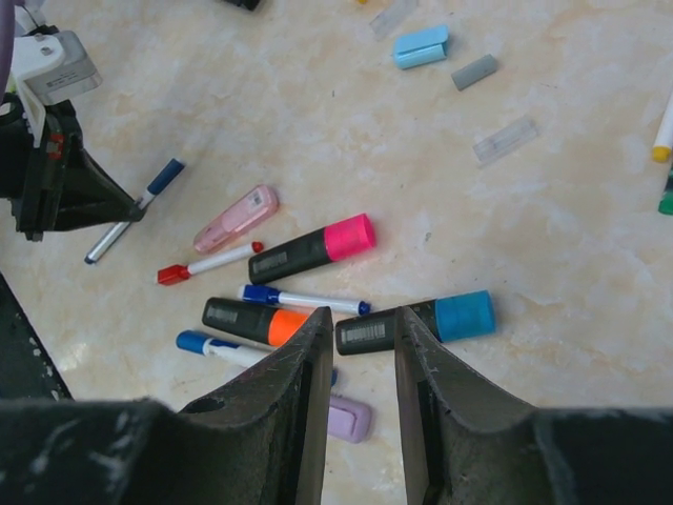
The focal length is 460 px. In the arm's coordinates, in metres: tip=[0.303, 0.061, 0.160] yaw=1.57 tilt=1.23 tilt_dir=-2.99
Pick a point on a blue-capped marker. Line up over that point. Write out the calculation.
Blue-capped marker: pixel (463, 317)
Spot straight below the gripper: (465, 361)
Offset right in the image ≈ 0.004 m
Offset up in the image ≈ 0.023 m
Image right, in the arm's axes = (cos(yaw), sin(yaw)) = (cos(1.57), sin(1.57)) = (0.001, 1.000)
Image up, in the arm's axes = (-sin(yaw), cos(yaw)) = (-1.000, 0.001)
Move = offset right × image right + offset up × image up = 0.004 × (0.001, 1.000) + 0.023 × (-1.000, 0.001) = (-0.023, 0.004) m
New position = tip + move = (0.303, 0.061) + (-0.023, 0.004) = (0.280, 0.065) m
Length of the move = √((-0.023)² + 0.004²) = 0.023 m
Lined up already (within 0.02 m)? 0.023 ≥ 0.02, so no
